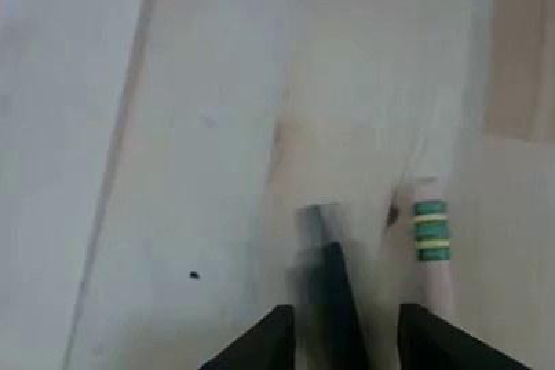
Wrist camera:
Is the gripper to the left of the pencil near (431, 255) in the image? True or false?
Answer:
True
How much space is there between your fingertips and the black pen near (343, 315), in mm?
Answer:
Estimated at 3 millimetres.
